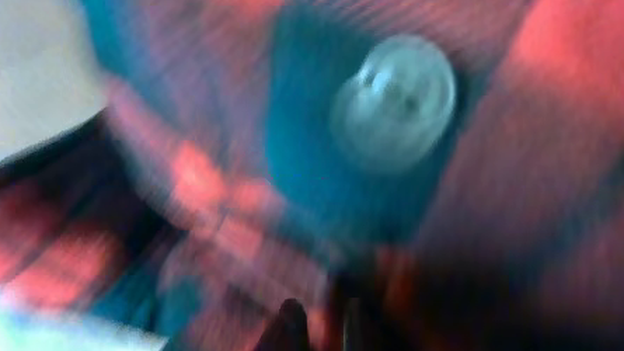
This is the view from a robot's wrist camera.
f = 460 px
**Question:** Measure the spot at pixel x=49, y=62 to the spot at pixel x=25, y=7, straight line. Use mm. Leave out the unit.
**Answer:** 44

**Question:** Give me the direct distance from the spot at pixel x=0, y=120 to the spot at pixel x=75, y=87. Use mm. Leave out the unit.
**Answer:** 76

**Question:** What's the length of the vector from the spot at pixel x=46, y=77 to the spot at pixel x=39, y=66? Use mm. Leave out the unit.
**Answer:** 10

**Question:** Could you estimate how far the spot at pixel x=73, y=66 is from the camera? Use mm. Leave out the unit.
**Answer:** 285

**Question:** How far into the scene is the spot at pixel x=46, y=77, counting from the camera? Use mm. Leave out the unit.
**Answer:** 295

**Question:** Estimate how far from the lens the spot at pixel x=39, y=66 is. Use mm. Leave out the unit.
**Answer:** 297

